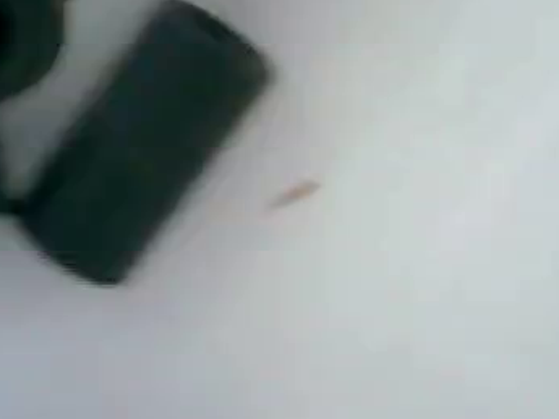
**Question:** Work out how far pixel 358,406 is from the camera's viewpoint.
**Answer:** Somewhere near 21.1 cm.

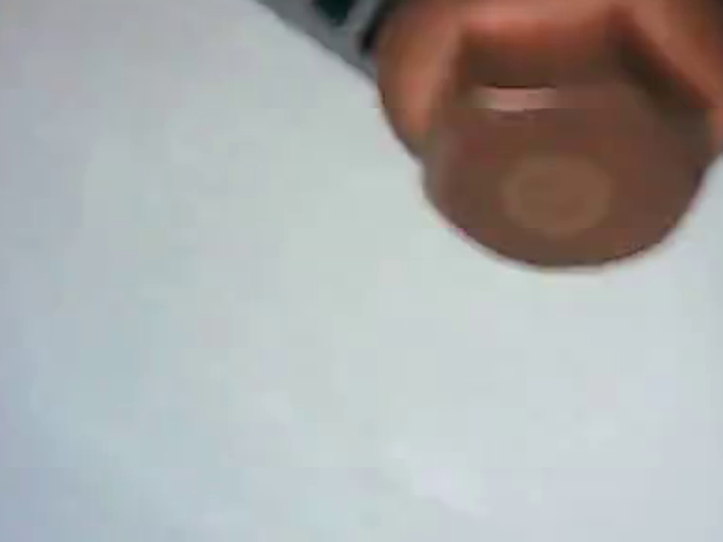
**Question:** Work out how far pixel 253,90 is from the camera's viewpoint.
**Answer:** Somewhere near 17.6 cm.

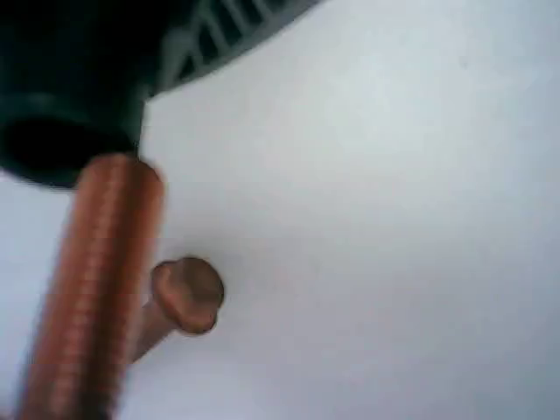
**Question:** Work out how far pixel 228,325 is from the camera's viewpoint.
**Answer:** Somewhere near 18.3 cm.

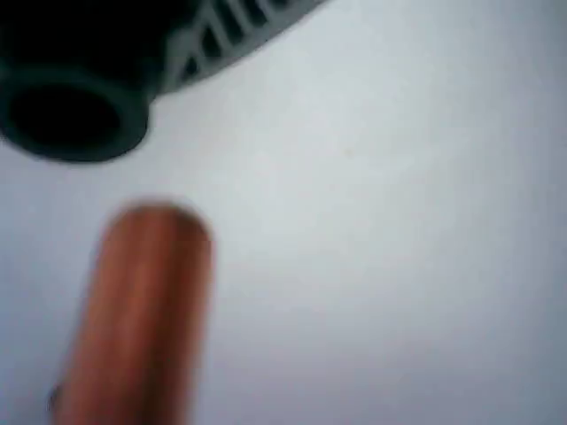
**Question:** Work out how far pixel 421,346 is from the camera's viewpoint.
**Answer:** Somewhere near 18.6 cm.

